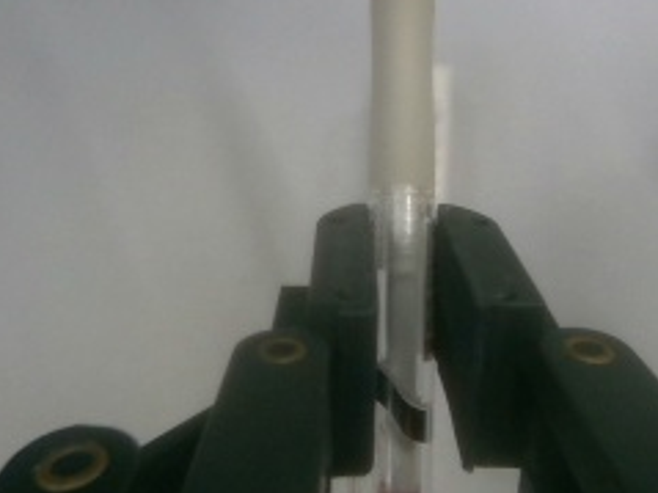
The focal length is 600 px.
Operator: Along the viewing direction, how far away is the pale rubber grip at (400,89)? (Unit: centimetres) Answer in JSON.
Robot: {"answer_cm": 8.7}
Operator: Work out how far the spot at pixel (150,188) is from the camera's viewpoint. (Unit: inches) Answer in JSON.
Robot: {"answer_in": 7.8}
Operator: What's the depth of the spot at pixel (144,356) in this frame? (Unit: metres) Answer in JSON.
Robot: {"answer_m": 0.180}
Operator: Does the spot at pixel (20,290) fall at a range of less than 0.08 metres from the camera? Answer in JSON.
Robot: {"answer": false}
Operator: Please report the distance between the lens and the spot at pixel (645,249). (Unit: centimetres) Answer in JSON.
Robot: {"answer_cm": 19.0}
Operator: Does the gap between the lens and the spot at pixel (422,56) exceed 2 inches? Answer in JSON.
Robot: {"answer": true}
